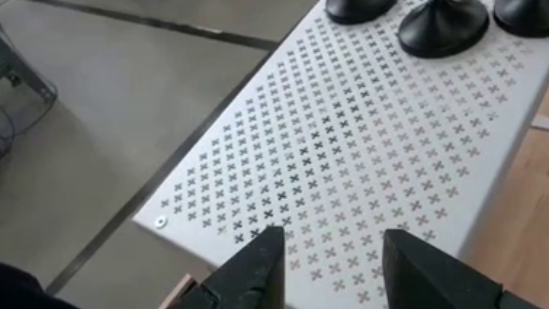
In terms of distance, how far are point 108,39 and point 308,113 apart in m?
3.15

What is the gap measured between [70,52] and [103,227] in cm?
180.1

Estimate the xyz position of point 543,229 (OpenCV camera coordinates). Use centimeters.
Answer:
(23.5, 6.6, 39.7)

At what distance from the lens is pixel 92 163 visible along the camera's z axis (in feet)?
7.58

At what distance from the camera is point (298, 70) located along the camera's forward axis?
1.351 ft

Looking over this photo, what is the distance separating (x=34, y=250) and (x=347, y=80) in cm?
204.5

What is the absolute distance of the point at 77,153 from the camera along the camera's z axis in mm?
2433

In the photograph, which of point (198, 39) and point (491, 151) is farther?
point (198, 39)

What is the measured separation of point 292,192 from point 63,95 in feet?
9.63

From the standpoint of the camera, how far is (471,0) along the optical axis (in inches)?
14.53

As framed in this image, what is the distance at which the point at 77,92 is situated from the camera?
288.4 cm

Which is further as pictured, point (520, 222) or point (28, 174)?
point (28, 174)

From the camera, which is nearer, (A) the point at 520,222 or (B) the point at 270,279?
(B) the point at 270,279

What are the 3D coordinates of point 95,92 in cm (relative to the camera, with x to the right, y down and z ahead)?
(-104.0, -36.0, 279.6)

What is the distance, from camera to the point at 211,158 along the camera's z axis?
378mm

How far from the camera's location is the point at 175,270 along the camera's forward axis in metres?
1.65

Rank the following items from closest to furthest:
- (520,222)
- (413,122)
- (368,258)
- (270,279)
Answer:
(270,279) < (368,258) < (413,122) < (520,222)

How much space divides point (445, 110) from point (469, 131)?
2.6cm

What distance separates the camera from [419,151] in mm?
308

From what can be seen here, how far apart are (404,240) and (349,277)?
0.18 m

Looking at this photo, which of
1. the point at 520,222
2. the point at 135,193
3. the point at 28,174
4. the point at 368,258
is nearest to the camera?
the point at 368,258

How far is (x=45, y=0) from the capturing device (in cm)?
427.1

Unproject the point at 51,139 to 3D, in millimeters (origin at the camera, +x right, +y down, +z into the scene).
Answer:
(-1214, -77, 2617)
